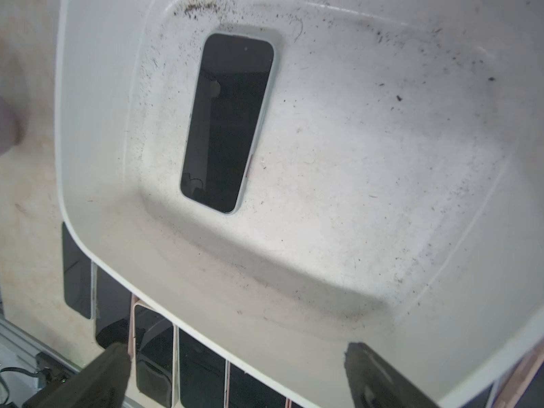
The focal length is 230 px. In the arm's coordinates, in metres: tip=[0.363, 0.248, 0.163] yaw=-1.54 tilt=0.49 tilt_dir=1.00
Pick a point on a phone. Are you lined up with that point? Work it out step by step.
Phone: pixel (237, 61)
Spot straight below the gripper: (299, 242)
Offset right in the image ≈ -0.062 m
Offset up in the image ≈ 0.154 m
Image right, in the arm's axes = (cos(yaw), sin(yaw)) = (cos(-1.54), sin(-1.54)) = (0.031, -1.000)
Image up, in the arm's axes = (-sin(yaw), cos(yaw)) = (1.000, 0.031)
Move = offset right × image right + offset up × image up = -0.062 × (0.031, -1.000) + 0.154 × (1.000, 0.031) = (0.152, 0.067) m
New position = tip + move = (0.363, 0.248) + (0.152, 0.067) = (0.515, 0.315) m
Length of the move = √(0.152² + 0.067²) = 0.166 m
Lined up (within 0.02 m)? 0.166 ≥ 0.02, so no
